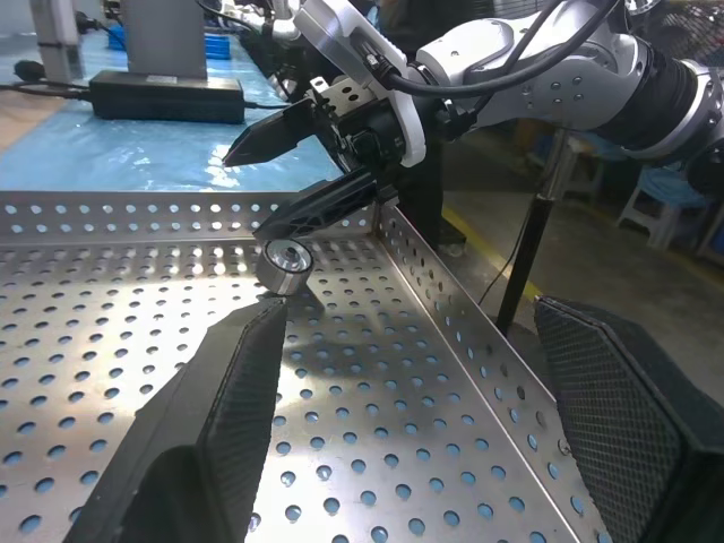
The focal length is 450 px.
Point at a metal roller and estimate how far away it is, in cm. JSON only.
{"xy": [285, 260], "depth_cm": 27.9}
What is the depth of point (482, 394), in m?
0.228
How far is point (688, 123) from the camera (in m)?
0.290
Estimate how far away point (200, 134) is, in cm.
58.2
